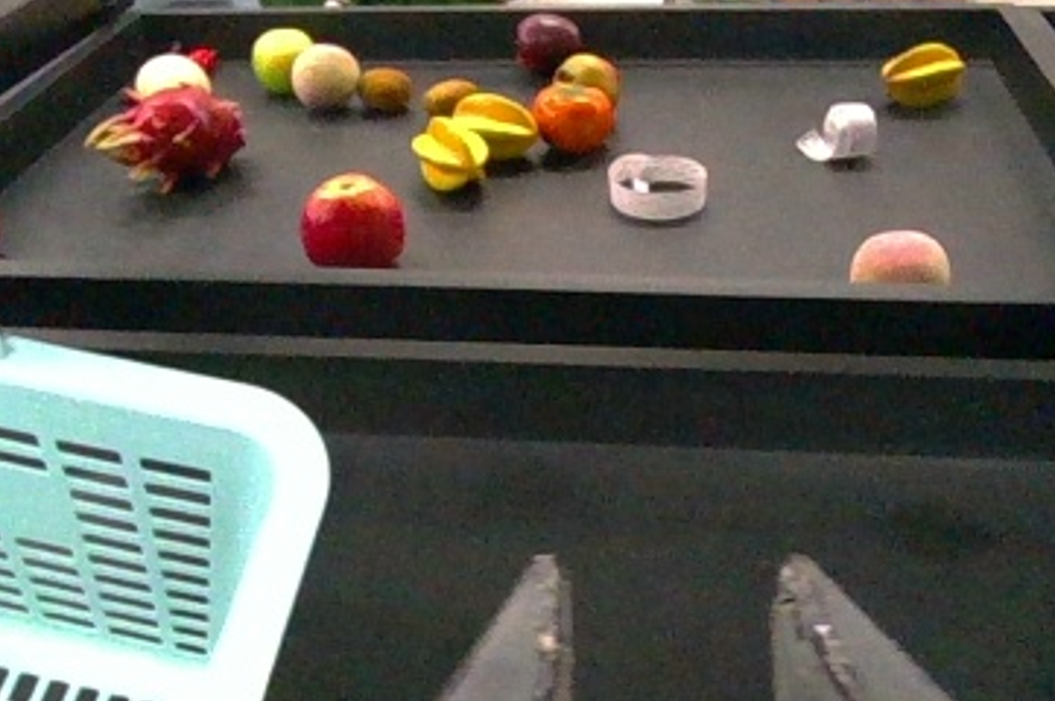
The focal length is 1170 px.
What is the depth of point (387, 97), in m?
1.411
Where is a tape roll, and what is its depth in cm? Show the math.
Location: (661, 182)
Opposite edges: (609, 188), (705, 188)
Size in the image = 705 - 609 = 96 px
Actual size ≈ 9.6 cm
Depth = focal length × actual size / size in the image = 1170 × 9.6 / 96 = 117.0 cm
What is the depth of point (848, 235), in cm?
110.1
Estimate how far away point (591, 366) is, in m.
0.821
